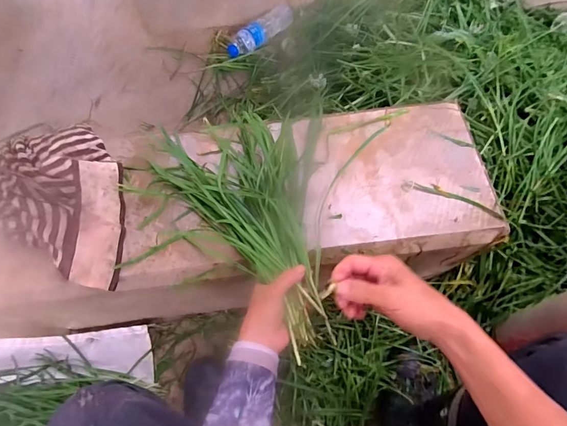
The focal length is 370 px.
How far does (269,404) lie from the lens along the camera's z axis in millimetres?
393

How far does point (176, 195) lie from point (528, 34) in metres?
0.89

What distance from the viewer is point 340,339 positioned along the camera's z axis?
29.76 inches

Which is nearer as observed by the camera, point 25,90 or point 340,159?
point 340,159

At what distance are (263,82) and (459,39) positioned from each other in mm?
486

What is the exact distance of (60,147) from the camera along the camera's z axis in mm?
575

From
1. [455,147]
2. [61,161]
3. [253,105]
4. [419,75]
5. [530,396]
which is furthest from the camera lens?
[253,105]

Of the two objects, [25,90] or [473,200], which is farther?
[25,90]

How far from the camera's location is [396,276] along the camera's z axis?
387 millimetres

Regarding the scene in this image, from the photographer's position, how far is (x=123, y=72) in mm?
1094

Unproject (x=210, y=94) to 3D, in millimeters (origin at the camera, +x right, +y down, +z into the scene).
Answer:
(-209, -336, 1050)

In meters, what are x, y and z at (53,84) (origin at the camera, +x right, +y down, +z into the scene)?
(-0.683, -0.380, 1.078)

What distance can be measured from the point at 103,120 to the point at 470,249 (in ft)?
3.12

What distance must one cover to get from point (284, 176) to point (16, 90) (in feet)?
3.23

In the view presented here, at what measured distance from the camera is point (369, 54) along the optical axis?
3.069 ft

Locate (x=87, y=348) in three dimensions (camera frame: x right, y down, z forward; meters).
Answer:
(-0.407, 0.282, 0.754)

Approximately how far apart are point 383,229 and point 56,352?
70.6 cm

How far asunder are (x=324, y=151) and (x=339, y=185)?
0.06 meters

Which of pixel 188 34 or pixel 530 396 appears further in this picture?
pixel 188 34

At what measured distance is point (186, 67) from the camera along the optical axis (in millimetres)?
1085

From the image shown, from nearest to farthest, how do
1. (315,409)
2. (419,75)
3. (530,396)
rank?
1. (530,396)
2. (315,409)
3. (419,75)

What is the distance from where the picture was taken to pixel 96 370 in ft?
2.45

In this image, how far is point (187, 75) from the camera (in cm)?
107.4
